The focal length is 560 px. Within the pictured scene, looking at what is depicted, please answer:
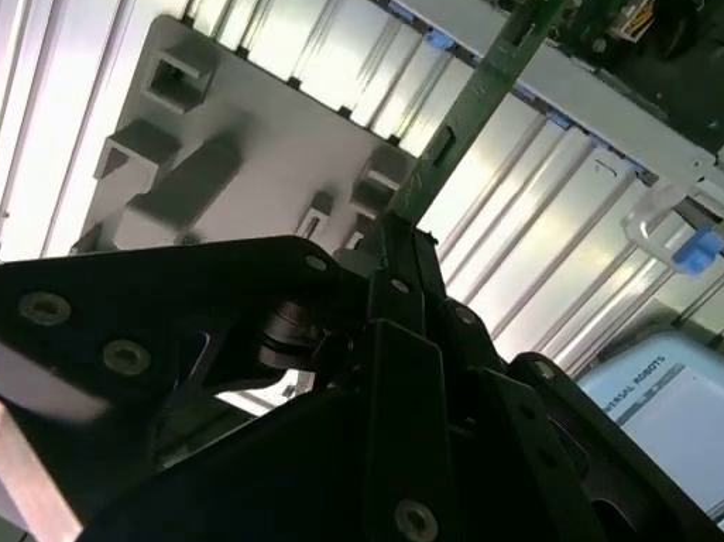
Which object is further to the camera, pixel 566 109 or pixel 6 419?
pixel 566 109

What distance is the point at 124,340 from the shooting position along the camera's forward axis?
0.250 feet

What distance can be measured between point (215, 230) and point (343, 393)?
1.200ft

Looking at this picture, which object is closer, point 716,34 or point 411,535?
point 411,535

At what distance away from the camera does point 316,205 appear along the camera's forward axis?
406mm

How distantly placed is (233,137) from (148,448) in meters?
0.35

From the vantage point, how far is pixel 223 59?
1.230ft

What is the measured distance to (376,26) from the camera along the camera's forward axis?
36.3 centimetres

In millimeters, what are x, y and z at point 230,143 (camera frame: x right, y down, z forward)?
(-94, -91, 401)

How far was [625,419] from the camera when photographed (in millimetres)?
464

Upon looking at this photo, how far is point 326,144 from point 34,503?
1.149 feet

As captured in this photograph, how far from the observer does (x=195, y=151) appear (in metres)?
0.38

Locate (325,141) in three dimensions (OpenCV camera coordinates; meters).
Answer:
(-0.026, -0.091, 0.398)

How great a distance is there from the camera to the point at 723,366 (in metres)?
0.44

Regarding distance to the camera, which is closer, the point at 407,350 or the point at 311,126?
the point at 407,350

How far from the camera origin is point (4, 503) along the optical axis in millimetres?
80

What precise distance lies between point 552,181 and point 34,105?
1.247 feet
